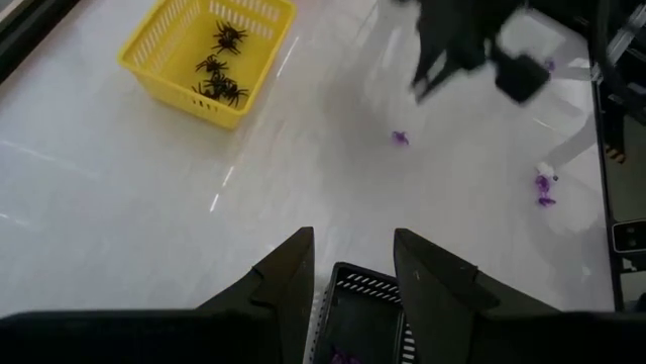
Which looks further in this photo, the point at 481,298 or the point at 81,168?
the point at 81,168

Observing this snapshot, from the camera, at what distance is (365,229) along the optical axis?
1.138 ft

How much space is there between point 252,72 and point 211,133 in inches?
3.46

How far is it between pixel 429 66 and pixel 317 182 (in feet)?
0.574

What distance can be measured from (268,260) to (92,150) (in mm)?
287

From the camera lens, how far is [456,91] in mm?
463

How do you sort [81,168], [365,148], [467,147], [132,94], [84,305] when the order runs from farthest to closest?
1. [467,147]
2. [365,148]
3. [132,94]
4. [81,168]
5. [84,305]

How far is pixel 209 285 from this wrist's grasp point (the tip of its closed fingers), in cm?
21.6

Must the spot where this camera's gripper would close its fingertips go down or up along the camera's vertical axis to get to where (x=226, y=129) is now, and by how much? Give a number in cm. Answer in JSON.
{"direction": "up", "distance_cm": 7.5}

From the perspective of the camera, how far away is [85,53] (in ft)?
1.024

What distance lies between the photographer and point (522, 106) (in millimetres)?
500

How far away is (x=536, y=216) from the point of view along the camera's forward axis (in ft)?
1.420

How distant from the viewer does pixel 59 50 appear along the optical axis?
30.5cm

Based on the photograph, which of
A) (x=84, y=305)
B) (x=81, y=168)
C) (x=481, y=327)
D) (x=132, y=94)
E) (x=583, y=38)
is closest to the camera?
(x=481, y=327)

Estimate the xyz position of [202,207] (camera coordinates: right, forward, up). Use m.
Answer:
(-0.114, 0.301, -0.021)

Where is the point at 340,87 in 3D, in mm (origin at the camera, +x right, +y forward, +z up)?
(18, 398, 119)

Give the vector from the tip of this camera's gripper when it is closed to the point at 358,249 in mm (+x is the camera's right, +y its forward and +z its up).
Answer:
(24, 227, -47)

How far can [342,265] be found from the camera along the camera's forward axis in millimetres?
267

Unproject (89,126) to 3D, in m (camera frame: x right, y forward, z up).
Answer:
(-0.214, 0.292, 0.053)

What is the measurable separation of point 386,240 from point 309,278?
0.274 meters

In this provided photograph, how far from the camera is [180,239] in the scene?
0.286 metres

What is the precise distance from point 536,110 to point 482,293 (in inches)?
21.75

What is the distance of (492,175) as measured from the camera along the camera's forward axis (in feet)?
1.417

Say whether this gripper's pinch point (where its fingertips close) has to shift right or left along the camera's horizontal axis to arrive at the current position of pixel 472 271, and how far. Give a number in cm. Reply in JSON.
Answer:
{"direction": "right", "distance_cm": 2.3}

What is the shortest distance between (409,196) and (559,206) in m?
0.244

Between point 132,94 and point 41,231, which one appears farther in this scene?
point 132,94

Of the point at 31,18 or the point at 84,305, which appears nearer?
the point at 84,305
